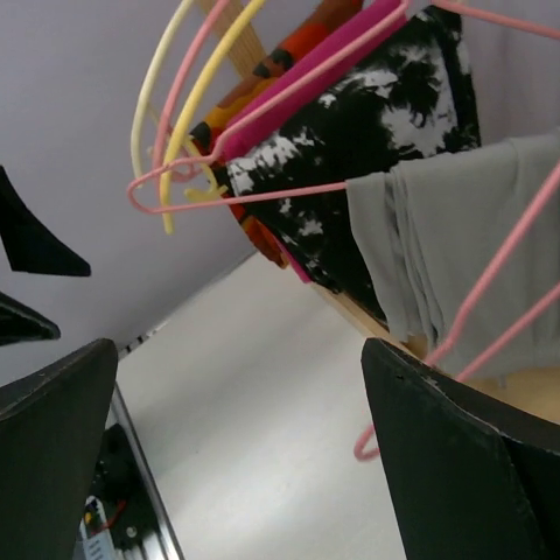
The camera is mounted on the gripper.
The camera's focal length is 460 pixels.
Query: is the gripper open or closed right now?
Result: it looks open
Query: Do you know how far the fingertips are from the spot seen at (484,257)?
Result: around 27.8cm
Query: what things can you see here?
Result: there are pink and yellow hangers, several folded cloths over a wooden rack, a white surface, some electronics with wires, and dark gripper fingers.
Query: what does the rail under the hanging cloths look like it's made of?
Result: it looks like it's made of light-coloured wood.
